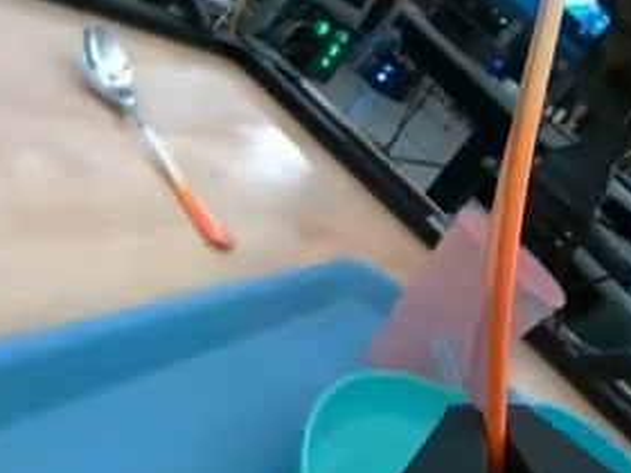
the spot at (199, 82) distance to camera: 0.690 m
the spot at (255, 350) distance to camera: 0.375 m
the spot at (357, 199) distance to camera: 0.723 m
